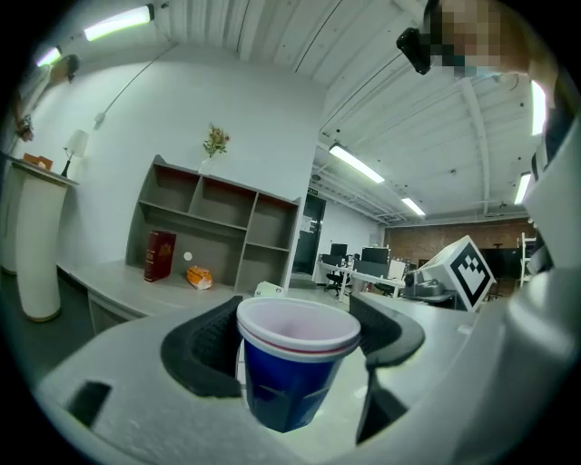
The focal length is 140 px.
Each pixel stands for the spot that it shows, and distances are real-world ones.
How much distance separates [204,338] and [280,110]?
1.404 metres

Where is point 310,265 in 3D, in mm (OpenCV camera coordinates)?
(552, 1027, 4001)

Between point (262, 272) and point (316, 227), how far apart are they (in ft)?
11.112

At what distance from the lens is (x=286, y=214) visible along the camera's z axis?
0.929 meters

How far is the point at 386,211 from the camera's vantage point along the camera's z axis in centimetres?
405.0

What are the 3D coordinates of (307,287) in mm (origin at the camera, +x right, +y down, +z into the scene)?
(434, 1645, 3827)

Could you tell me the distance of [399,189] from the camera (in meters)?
2.886

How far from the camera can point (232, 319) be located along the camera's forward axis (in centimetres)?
8.8

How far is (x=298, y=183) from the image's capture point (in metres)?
0.975

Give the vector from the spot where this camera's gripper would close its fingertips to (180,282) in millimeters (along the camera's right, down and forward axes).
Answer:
(-566, 203, 436)

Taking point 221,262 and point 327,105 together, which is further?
point 327,105

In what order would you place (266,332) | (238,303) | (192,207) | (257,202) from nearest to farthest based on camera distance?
(266,332) → (238,303) → (192,207) → (257,202)

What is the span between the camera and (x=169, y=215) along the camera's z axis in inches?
25.05

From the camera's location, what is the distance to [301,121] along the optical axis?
3.334ft

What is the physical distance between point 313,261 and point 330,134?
3252mm

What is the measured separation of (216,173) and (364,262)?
2.868m

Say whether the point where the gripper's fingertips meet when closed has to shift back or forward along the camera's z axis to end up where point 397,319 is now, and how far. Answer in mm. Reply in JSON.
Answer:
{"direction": "back", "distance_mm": 50}

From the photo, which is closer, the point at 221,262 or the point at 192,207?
the point at 192,207

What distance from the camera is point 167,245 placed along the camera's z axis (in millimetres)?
537

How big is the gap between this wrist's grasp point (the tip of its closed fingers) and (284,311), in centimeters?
2.4

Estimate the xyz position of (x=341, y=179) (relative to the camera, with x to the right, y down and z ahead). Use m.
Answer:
(1.195, -1.263, 3.097)

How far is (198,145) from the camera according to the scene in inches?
27.90

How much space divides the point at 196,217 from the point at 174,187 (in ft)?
0.948

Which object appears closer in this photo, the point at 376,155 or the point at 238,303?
the point at 238,303

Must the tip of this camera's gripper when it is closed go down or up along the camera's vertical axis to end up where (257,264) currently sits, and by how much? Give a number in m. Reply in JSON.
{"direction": "down", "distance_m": 0.159}

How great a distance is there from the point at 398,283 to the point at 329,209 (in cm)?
303.0

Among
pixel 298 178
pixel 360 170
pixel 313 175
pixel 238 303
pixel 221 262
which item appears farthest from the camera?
pixel 313 175
